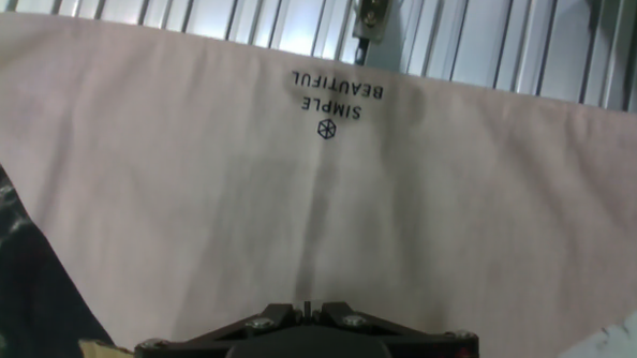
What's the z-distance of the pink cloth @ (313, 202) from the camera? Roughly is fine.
16 in
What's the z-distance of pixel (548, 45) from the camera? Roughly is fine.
17 in
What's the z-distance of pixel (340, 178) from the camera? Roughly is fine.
17 in
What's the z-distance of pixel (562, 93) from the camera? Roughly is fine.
17 in
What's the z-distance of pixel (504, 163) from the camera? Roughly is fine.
17 in
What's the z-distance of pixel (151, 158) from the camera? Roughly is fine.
17 in
